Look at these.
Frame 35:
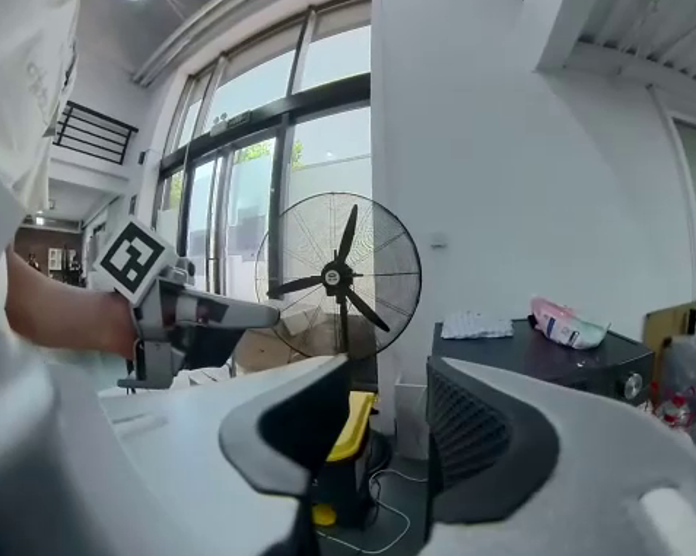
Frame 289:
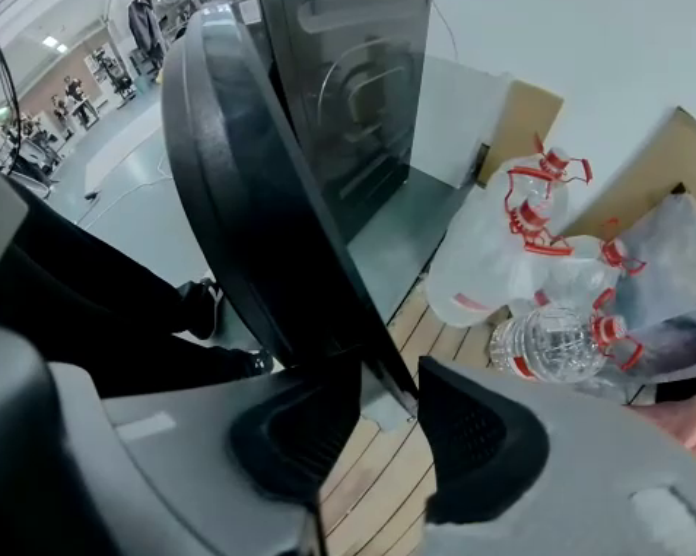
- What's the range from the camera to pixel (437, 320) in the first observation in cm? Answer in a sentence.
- The camera is separated from pixel (437, 320) in the first observation by 110.2 cm.
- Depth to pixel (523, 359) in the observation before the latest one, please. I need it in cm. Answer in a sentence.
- Pixel (523, 359) in the observation before the latest one lies at roughly 42.2 cm from the camera.
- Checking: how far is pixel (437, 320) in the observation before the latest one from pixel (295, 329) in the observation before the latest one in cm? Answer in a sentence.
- As the crow flies, pixel (437, 320) in the observation before the latest one to pixel (295, 329) in the observation before the latest one is 79.1 cm.
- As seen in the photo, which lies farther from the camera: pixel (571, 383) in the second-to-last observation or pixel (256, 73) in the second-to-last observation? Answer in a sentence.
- As for pixel (571, 383) in the second-to-last observation and pixel (256, 73) in the second-to-last observation, the farther away is pixel (256, 73) in the second-to-last observation.
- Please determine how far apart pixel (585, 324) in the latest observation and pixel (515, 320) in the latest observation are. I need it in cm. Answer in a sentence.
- As the crow flies, pixel (585, 324) in the latest observation to pixel (515, 320) in the latest observation is 27.6 cm.
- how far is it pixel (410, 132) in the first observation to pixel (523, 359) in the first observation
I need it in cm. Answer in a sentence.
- Between pixel (410, 132) in the first observation and pixel (523, 359) in the first observation, the distance is 124.9 cm.
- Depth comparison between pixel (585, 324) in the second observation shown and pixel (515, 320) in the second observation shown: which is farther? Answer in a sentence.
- Of pixel (585, 324) in the second observation shown and pixel (515, 320) in the second observation shown, the camera is farther from pixel (515, 320) in the second observation shown.
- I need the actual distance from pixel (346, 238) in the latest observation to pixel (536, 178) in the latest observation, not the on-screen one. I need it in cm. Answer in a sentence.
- The distance separating pixel (346, 238) in the latest observation and pixel (536, 178) in the latest observation is roughly 57.6 cm.
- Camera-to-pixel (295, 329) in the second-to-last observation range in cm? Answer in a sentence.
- The camera sees pixel (295, 329) in the second-to-last observation at a depth of 128.0 cm.
